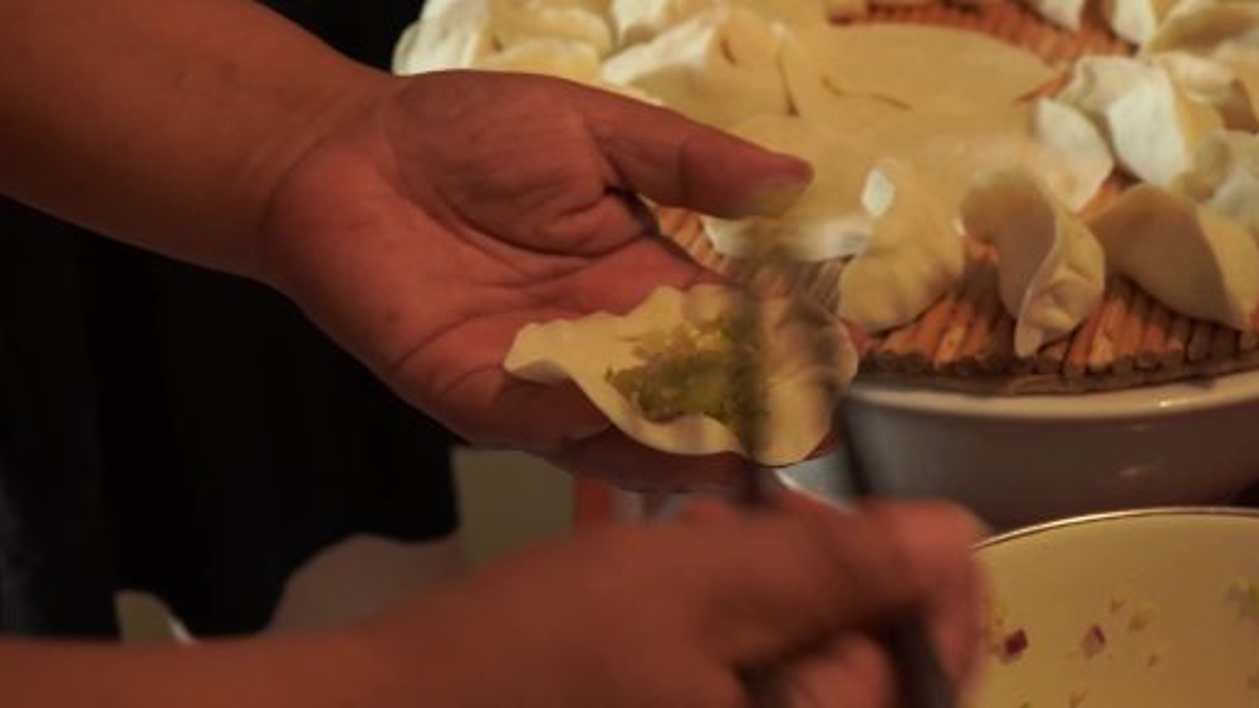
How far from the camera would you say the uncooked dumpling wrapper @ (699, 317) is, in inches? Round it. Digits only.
31
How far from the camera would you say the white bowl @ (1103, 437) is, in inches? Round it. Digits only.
32
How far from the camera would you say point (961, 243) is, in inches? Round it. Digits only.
33
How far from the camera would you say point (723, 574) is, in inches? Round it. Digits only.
24
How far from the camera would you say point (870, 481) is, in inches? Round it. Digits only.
33
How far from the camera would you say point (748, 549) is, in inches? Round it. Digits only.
23
